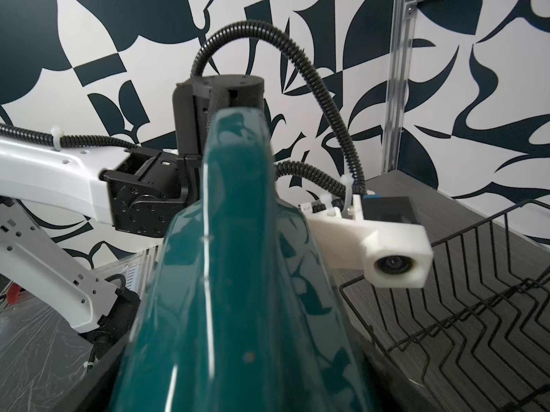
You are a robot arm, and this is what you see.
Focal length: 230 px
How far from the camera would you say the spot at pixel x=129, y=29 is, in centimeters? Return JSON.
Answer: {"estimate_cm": 41.9}
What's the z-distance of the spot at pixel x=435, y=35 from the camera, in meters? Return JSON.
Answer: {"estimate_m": 0.566}
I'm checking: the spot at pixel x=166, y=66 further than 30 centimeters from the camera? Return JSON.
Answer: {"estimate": true}
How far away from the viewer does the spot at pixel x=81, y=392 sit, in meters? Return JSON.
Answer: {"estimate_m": 0.054}
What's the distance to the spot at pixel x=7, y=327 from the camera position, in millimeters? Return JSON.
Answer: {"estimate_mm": 506}
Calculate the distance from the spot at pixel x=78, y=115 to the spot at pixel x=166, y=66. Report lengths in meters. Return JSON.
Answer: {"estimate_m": 0.216}
